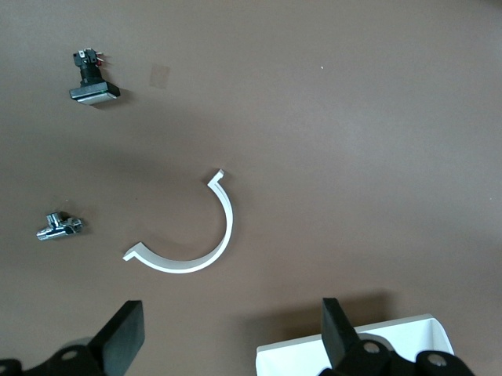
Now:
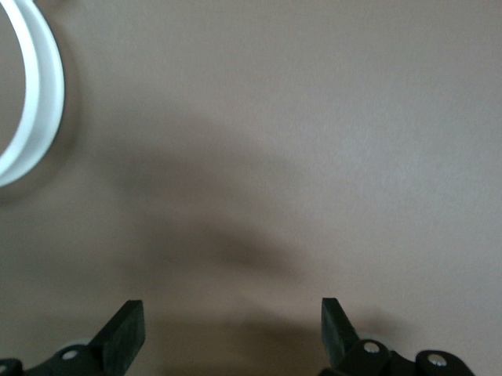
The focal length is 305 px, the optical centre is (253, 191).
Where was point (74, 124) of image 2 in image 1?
[239, 224]
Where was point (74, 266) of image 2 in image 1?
[242, 285]
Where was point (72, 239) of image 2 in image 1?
[241, 273]
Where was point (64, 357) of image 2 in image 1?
on the gripper
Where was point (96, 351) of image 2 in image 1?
on the gripper
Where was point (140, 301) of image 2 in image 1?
on the gripper
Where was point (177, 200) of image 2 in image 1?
[289, 250]
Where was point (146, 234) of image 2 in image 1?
[275, 266]
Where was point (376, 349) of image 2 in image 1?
on the gripper
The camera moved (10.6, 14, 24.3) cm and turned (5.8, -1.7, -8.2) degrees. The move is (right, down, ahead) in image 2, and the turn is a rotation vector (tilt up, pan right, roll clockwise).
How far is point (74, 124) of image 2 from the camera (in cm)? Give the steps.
In image 1: (239, 224)
Lens distortion: small
Corrected for the turn = (239, 224) rotated by (-5.8, 1.7, 8.2) degrees = (241, 254)
Parallax in x = 241 - 74 = 167 px
Pixels from centre = 241 - 253 = -12 px
Depth = (focal length * move right - pixels from centre * move ahead) / parallax = (305 * 10.6 - (-12) * 24.3) / 167 = (3233 - (-291.6)) / 167 = 3524.6 / 167 = 21.1 cm
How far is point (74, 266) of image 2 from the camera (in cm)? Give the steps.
In image 1: (242, 285)
Lens distortion: small
Corrected for the turn = (242, 285) rotated by (-5.8, 1.7, 8.2) degrees = (235, 318)
Parallax in x = 235 - 74 = 161 px
Pixels from centre = 235 - 253 = -18 px
Depth = (focal length * move right - pixels from centre * move ahead) / parallax = (305 * 10.6 - (-18) * 24.3) / 161 = (3233 - (-437.4)) / 161 = 3670.4 / 161 = 22.8 cm
